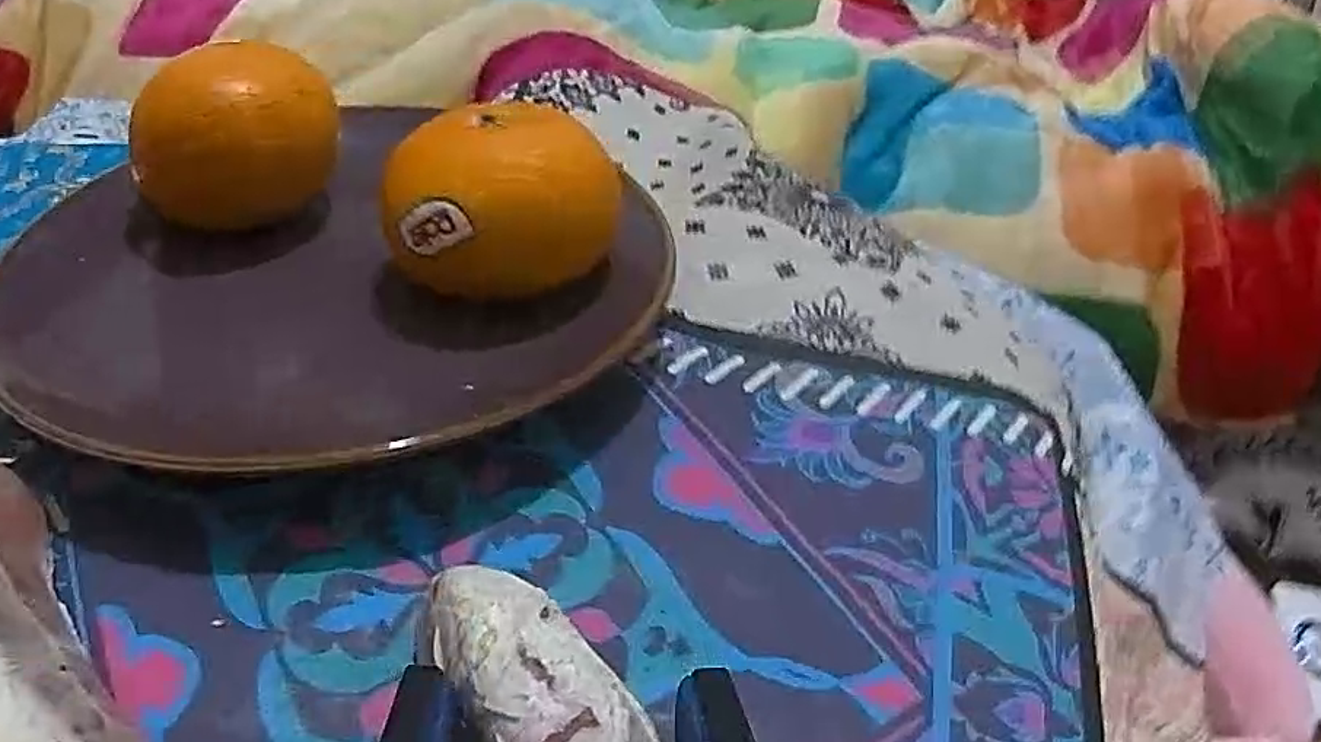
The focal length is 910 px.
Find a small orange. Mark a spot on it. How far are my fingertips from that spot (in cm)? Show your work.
Where the fingertips would meet: at (563, 731), depth ≈ 12.9 cm
Small orange: at (497, 201), depth ≈ 20.6 cm
Forward = object depth − fingertip depth = 20.6 − 12.9 = 7.7 cm
Right of the fingertips ≈ -1.5 cm
Down from the fingertips ≈ -10.3 cm
Distance = √(forward² + right² + down²) = √(7.7² + (-1.5)² + (-10.3)²) = 12.9 cm
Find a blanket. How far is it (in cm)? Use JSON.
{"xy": [1219, 175], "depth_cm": 45.2}
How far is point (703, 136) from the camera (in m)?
0.385
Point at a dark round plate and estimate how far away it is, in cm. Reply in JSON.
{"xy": [142, 340], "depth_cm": 22.4}
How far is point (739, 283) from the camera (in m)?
0.255
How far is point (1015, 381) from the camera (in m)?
0.234
